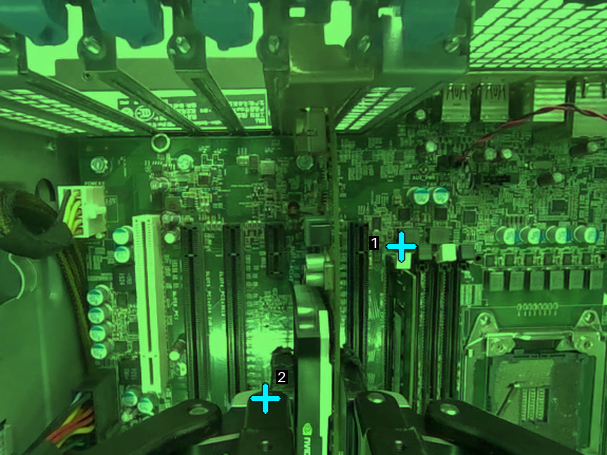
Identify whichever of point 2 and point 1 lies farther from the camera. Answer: Point 1.
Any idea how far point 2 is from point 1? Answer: Around 4.9 inches.
